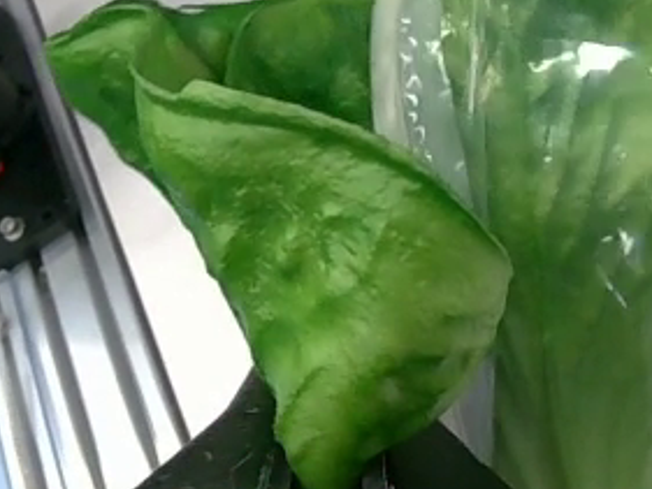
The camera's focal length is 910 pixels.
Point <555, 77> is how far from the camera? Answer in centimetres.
Approximately 11.5 centimetres

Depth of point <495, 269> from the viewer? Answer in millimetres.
Approximately 88 millimetres

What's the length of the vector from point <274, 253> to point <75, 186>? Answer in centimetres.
Approximately 45.1 centimetres

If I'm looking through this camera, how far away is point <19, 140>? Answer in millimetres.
Approximately 537 millimetres

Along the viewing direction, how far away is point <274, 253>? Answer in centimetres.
Approximately 9.0 centimetres

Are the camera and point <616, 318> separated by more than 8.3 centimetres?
Yes

